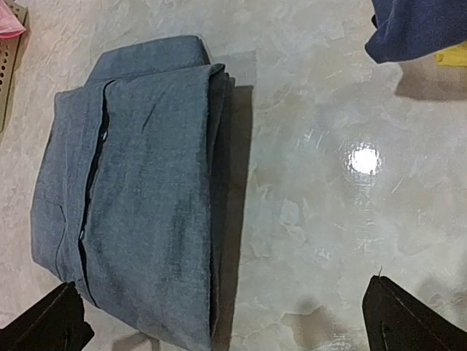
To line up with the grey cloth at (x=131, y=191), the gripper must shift left.
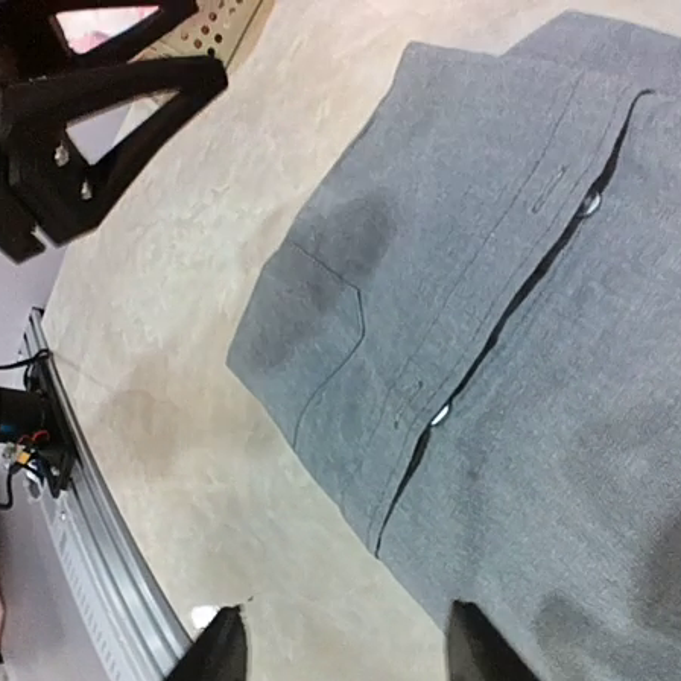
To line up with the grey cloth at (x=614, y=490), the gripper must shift right.
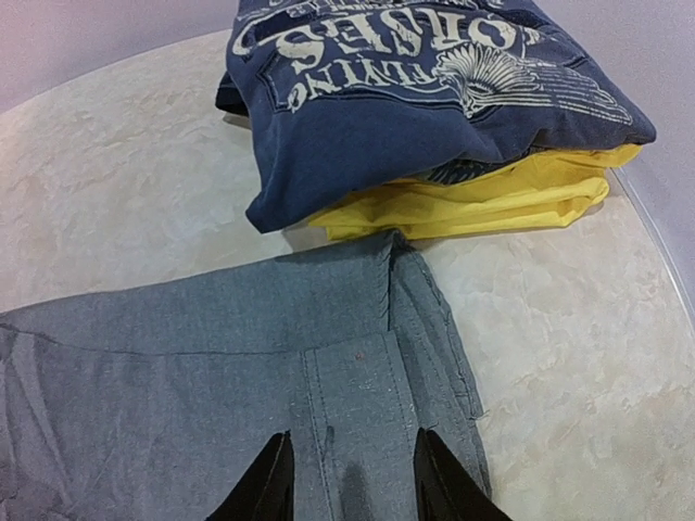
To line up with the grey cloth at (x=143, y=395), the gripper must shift left.
